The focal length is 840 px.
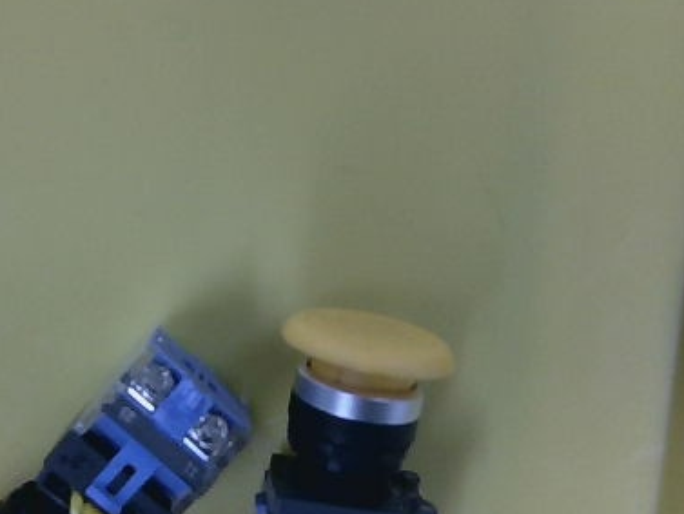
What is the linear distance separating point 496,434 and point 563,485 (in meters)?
0.022

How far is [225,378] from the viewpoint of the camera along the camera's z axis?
20.6 cm

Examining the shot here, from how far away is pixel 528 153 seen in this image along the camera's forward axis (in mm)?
208

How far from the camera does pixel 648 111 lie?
210 mm

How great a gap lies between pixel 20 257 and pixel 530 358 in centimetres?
12.8

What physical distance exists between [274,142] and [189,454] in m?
0.076

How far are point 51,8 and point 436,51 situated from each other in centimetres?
9.1

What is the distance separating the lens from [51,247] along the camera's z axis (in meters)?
0.197

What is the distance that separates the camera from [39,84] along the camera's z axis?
0.633 feet

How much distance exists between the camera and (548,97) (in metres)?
0.207

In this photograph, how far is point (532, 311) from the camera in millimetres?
212

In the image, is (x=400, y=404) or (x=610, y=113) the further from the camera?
(x=610, y=113)

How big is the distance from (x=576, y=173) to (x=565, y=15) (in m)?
0.038

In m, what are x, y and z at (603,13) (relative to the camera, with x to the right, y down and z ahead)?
(0.062, -0.058, 0.206)

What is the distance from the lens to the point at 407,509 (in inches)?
7.27

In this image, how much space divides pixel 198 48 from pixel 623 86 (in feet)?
0.335

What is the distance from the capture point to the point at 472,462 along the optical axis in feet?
0.705

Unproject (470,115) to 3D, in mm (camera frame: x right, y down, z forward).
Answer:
(31, -34, 205)

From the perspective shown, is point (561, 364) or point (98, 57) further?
point (561, 364)

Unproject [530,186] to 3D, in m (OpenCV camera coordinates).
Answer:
(0.045, -0.017, 0.208)

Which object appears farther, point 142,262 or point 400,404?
point 142,262
